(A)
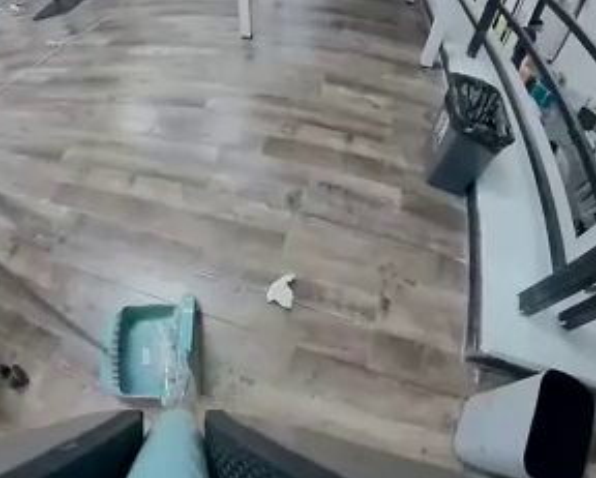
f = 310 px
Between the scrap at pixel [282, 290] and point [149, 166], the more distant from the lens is point [149, 166].
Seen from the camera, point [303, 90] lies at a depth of 131.5 cm.
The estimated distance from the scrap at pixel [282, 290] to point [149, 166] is 64.3 cm.
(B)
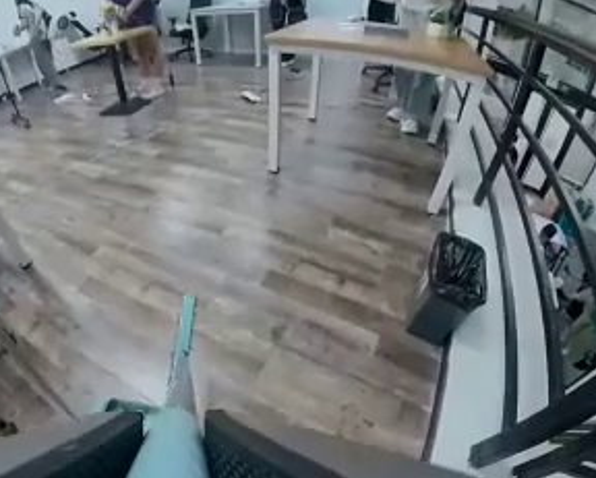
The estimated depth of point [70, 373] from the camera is 82.8 cm.
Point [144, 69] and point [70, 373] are 317.2 cm apart.
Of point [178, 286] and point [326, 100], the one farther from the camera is point [326, 100].
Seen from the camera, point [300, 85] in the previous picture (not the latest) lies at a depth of 132.9 cm.
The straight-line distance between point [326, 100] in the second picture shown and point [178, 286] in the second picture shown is 241.1 cm.
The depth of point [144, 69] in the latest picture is 283.4 cm.
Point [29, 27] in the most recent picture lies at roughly 277.6 cm from the camera.
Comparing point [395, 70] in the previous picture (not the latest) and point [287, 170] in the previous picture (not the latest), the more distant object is point [395, 70] in the previous picture (not the latest).
